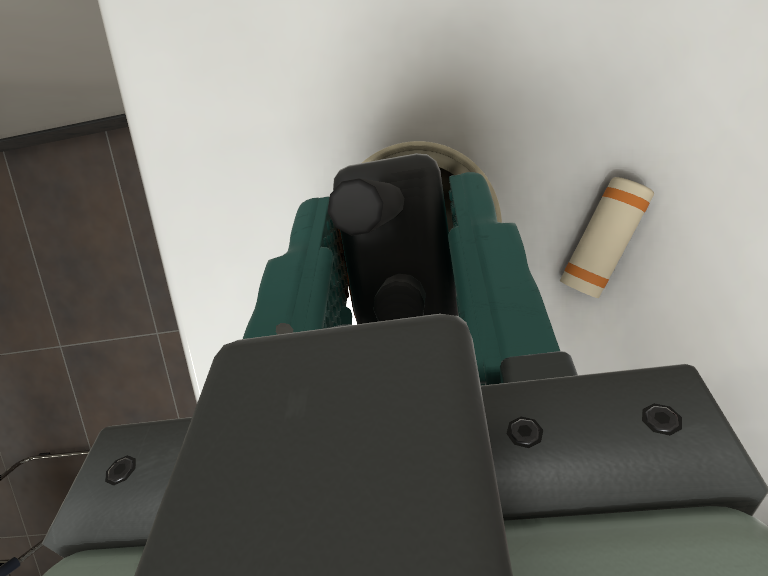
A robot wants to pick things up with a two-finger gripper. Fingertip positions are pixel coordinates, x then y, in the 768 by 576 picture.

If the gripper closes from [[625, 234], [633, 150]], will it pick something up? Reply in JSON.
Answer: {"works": false, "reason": "finger_hits_object"}

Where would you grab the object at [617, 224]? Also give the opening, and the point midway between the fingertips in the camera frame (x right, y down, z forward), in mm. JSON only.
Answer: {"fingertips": [[565, 222], [634, 251]], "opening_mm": 47, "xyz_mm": [136, -32, 306]}

